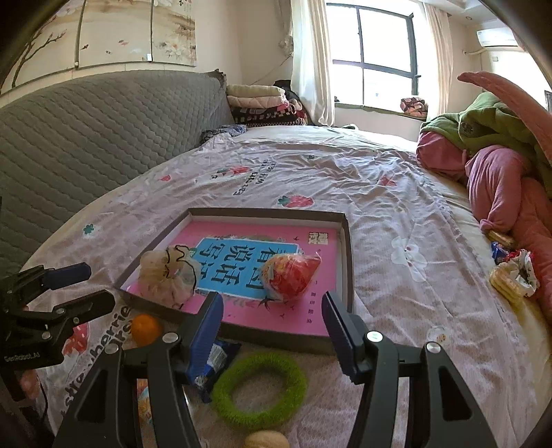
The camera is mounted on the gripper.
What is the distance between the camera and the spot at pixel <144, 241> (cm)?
35.8

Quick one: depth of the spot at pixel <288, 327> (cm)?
20.7

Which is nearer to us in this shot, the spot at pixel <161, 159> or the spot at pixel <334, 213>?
spot at pixel <334, 213>

